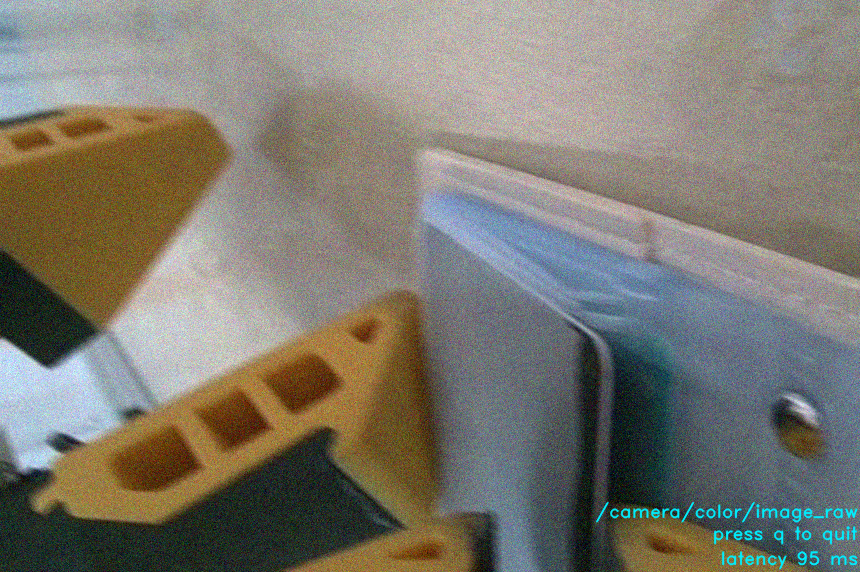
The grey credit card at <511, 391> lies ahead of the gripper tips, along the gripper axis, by 2.3 cm.
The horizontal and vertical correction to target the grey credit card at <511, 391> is 0.6 cm to the left and 0.6 cm up.
